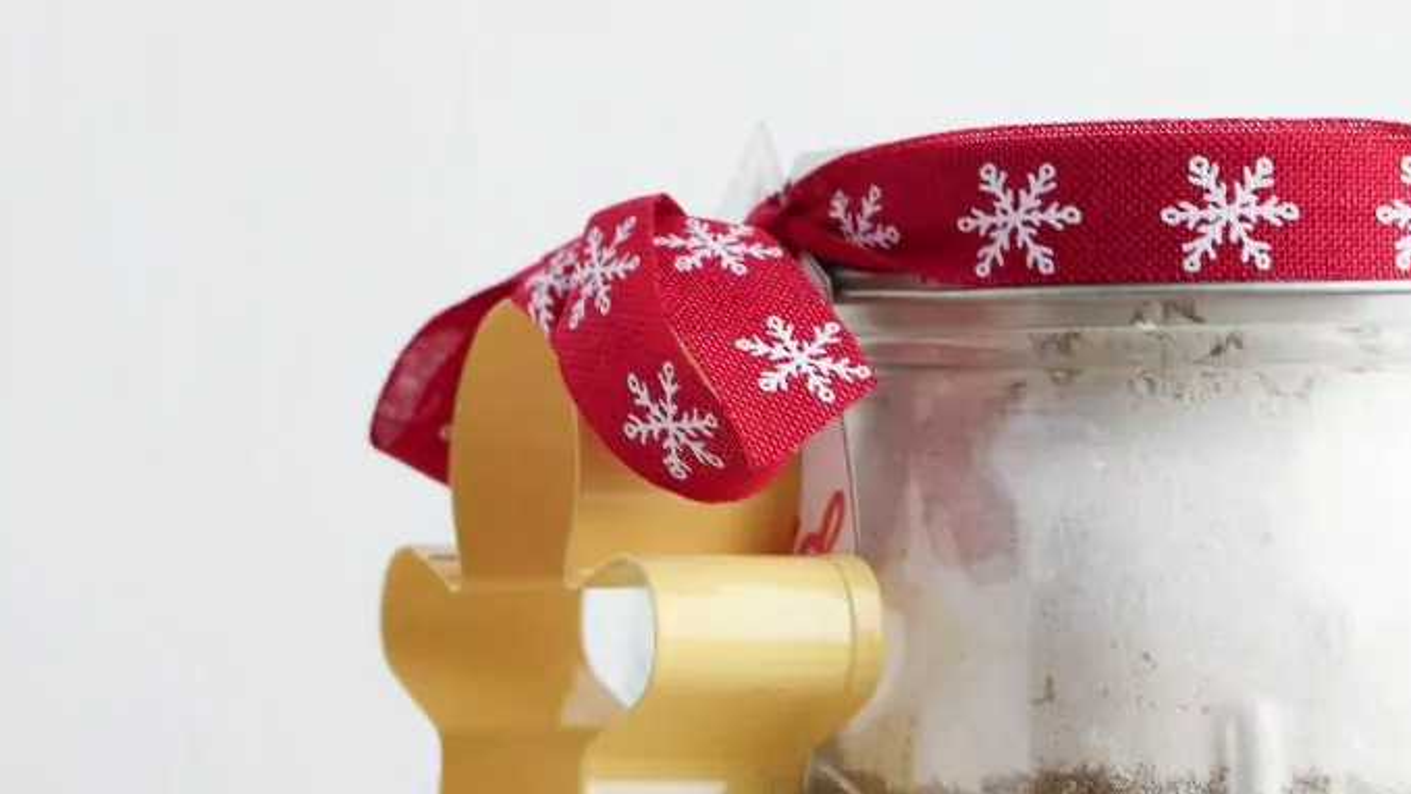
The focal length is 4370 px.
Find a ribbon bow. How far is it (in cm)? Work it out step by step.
Location: (653, 352)
Edge pixels: (400, 358), (857, 348)
Apparent size = √((857 − 400)² + (358 − 348)²) = 457 px
Real size ≈ 4.9 cm
Distance = focal length × real size / apparent size = 4370 × 4.9 / 457 = 46.9 cm
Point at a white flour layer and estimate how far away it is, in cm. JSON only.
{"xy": [1252, 572], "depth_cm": 46.0}
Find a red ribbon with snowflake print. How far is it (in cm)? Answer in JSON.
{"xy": [979, 221], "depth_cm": 45.8}
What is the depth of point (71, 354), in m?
0.726
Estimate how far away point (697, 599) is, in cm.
46.1
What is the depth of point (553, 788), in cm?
51.8
